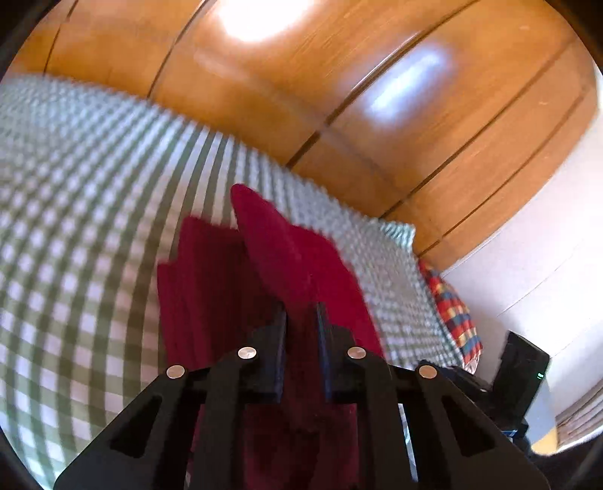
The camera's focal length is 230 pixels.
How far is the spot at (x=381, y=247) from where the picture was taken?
roughly 60.0cm
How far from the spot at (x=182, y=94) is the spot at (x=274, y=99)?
roughly 18.6cm
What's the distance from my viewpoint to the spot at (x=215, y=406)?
roughly 5.1cm
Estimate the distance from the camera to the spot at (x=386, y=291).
roughly 46.6cm
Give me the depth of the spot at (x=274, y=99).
roughly 37.9cm
